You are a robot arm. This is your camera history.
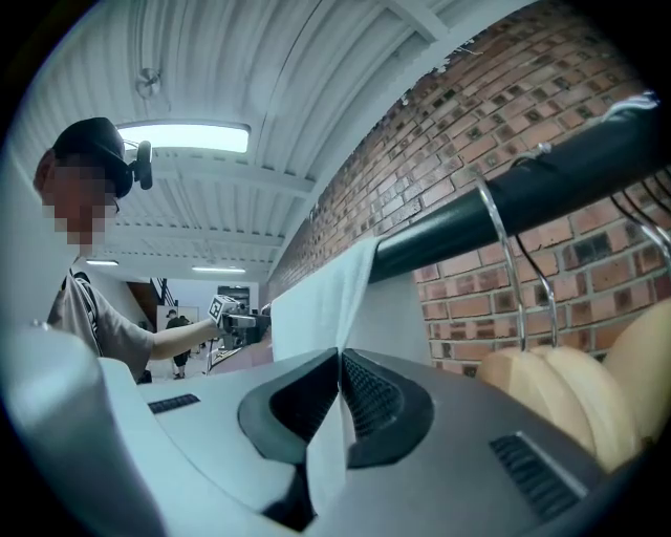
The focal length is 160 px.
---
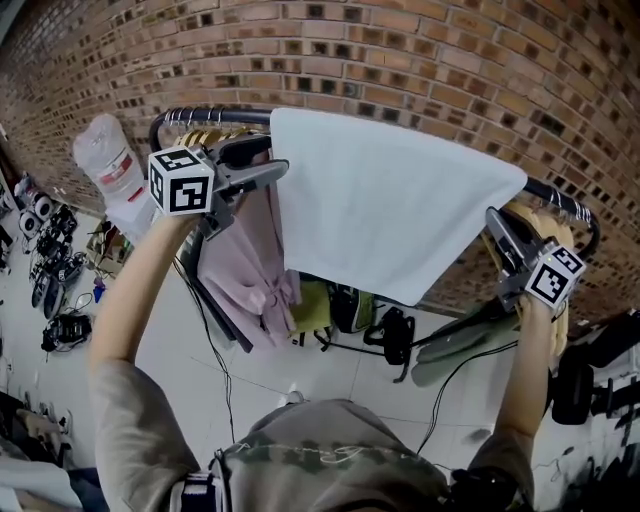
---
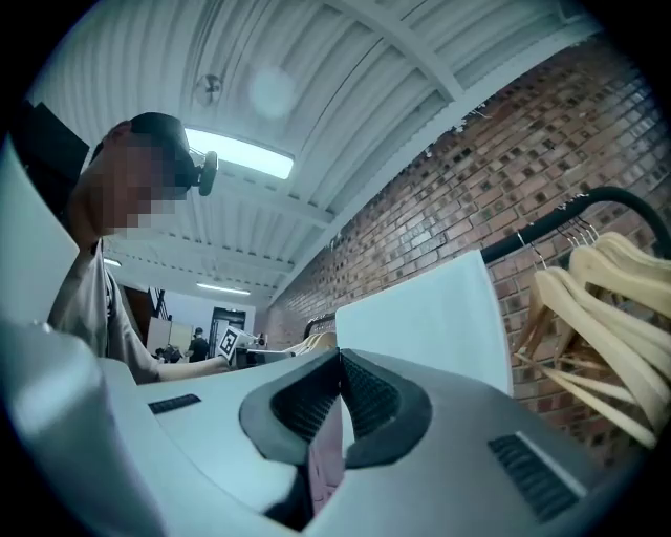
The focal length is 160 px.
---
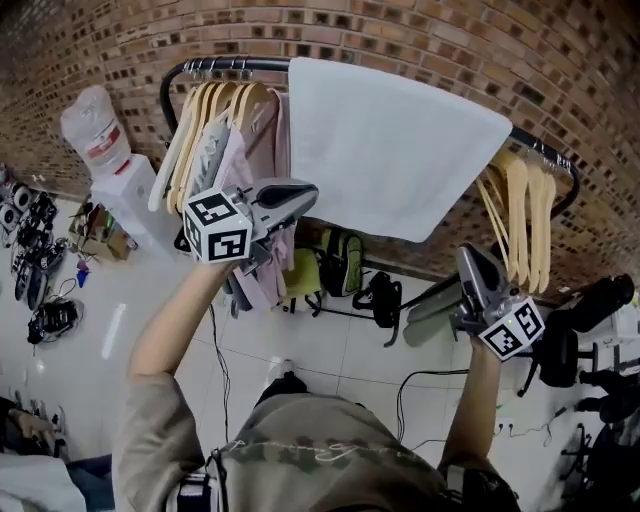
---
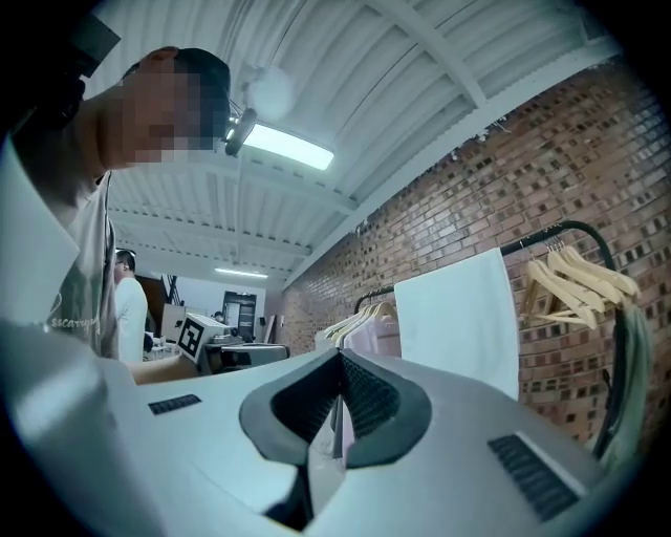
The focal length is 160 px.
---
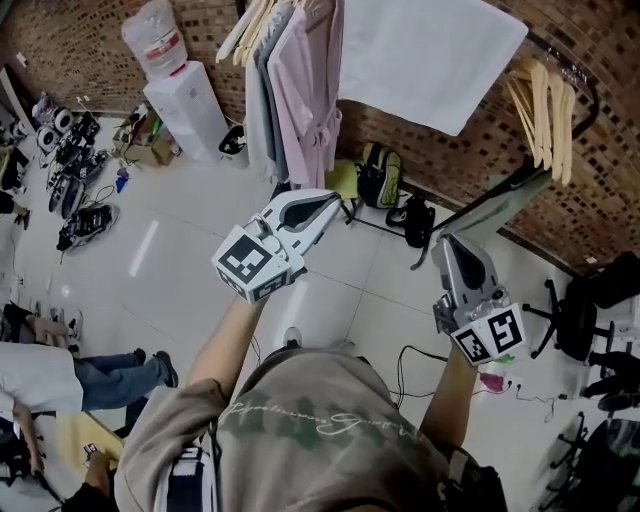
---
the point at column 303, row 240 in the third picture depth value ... 7.8 ft
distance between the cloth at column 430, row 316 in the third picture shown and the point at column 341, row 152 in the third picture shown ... 5.0 ft
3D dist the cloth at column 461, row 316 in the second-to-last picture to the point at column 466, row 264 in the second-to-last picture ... 0.5 ft
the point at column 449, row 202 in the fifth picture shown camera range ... 2.8 ft
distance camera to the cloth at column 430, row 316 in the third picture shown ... 0.8 ft
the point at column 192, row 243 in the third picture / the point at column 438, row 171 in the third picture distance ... 11.1 ft
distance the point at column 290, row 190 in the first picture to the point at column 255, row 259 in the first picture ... 9.3 ft
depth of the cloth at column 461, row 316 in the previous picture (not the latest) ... 1.3 ft
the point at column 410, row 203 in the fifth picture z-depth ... 3.7 ft
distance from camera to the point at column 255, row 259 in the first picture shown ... 12.4 ft
